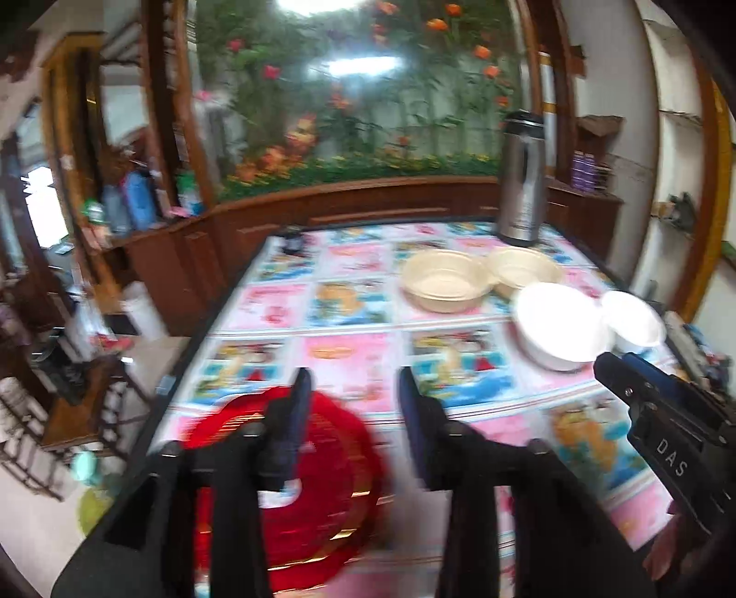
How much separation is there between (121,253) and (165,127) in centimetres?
100.8

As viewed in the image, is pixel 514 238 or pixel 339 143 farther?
pixel 339 143

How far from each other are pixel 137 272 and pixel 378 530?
186.3cm

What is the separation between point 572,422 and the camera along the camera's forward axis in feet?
0.735

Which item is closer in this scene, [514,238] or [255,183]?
[514,238]

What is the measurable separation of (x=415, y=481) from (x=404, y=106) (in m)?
1.455

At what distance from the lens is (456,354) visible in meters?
0.343

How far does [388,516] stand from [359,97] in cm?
146.9

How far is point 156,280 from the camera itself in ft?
4.665

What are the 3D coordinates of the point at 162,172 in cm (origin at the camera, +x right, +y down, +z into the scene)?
(-106.5, -71.7, 119.4)

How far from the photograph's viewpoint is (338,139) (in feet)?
4.027

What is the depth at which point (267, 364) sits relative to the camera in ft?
1.206

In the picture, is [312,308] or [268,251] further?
[268,251]

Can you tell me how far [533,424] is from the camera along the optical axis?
239 millimetres

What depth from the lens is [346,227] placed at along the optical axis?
73.7cm

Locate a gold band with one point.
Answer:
(361,485)

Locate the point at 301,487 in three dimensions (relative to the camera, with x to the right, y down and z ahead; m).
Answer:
(-0.048, 0.172, 0.219)

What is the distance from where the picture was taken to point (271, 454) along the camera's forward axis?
71 millimetres
